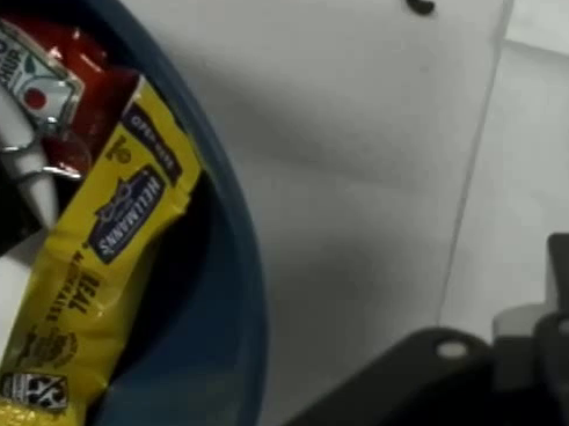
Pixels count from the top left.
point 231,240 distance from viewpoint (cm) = 19.7
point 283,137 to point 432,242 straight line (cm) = 4.8
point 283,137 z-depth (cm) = 22.3
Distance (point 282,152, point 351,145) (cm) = 1.8
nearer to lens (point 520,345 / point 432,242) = point 520,345
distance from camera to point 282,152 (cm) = 22.4
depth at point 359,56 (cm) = 21.0
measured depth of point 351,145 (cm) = 22.0
